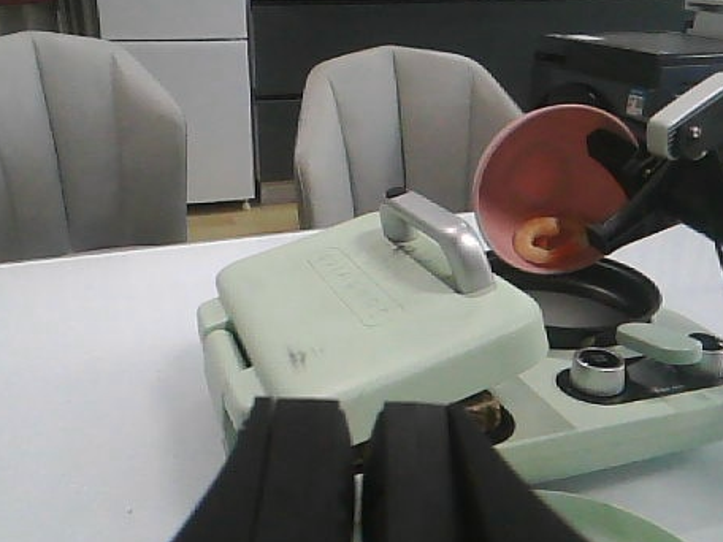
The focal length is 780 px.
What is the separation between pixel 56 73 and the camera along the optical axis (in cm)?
165.6

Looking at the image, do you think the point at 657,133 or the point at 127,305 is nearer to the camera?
the point at 657,133

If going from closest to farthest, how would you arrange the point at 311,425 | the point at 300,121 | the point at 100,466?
the point at 311,425, the point at 100,466, the point at 300,121

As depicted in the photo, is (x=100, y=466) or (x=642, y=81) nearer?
(x=100, y=466)

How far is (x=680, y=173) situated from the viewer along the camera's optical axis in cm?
50.7

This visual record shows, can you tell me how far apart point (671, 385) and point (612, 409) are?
5.4cm

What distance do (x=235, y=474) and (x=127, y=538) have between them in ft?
1.37

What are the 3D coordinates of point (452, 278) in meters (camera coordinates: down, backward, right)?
(0.005, -0.495, 0.058)

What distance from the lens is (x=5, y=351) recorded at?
0.68 meters

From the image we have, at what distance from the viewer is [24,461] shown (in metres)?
0.54

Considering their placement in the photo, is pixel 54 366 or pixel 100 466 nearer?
pixel 100 466

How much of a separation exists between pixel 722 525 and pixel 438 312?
0.22 meters

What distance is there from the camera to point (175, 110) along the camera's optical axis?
167.9cm

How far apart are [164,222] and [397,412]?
1.70 m

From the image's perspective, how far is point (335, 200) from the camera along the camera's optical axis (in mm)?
1406

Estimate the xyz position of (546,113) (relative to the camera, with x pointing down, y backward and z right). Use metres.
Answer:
(-0.120, -0.593, 0.141)

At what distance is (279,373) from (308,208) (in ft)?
3.05

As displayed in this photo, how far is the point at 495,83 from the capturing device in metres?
1.48

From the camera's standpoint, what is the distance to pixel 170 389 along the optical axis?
62.7 cm

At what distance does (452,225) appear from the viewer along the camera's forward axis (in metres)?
0.48

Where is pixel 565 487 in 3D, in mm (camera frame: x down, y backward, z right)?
(142, -511, 134)

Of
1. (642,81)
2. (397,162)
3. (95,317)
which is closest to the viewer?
(95,317)

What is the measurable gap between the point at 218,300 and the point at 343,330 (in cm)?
15.5
